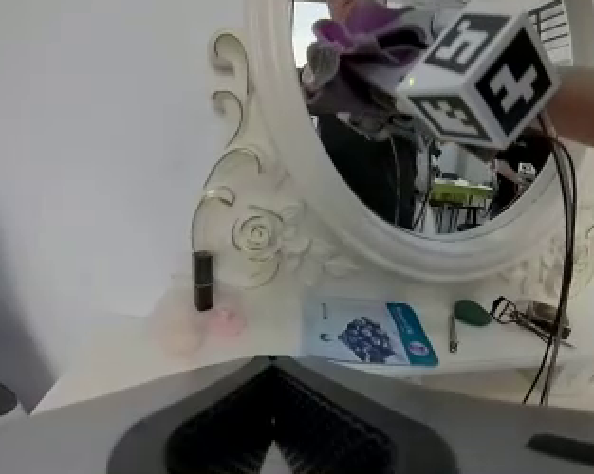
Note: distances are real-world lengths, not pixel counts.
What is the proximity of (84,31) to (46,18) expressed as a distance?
0.084 m

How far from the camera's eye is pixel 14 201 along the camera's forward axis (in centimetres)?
35.0

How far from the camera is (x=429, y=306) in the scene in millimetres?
390

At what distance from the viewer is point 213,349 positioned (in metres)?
0.279

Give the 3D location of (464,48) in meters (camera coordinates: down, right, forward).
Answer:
(-0.119, 0.110, 0.151)

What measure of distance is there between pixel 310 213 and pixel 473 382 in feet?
1.111

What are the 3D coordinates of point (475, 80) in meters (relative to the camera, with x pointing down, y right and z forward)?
(-0.090, 0.106, 0.141)

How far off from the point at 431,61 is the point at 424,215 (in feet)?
0.761

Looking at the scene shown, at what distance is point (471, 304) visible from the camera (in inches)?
15.13

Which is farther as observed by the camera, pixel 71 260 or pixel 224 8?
pixel 71 260

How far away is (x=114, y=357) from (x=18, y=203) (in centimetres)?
30.8

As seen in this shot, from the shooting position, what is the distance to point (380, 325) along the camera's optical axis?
34.2 cm

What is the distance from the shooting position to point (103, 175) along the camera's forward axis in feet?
1.094

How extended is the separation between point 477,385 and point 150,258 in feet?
1.645

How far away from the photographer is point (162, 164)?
32.6cm

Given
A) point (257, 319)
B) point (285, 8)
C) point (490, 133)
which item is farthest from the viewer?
point (257, 319)

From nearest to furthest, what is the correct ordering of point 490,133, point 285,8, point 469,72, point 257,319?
1. point 469,72
2. point 490,133
3. point 285,8
4. point 257,319

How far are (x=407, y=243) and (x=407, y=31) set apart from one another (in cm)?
24.0

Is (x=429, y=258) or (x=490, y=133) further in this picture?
(x=429, y=258)

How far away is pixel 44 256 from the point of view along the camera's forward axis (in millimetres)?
385

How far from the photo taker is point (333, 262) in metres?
0.367

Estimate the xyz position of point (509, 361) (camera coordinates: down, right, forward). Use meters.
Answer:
(0.150, 0.256, 0.293)
